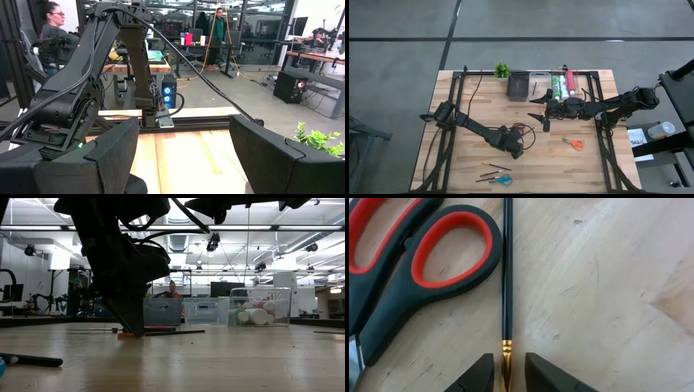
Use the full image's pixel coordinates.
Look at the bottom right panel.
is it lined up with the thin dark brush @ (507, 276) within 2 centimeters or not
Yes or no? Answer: No
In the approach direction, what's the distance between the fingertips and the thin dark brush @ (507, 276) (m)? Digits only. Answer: 0.013
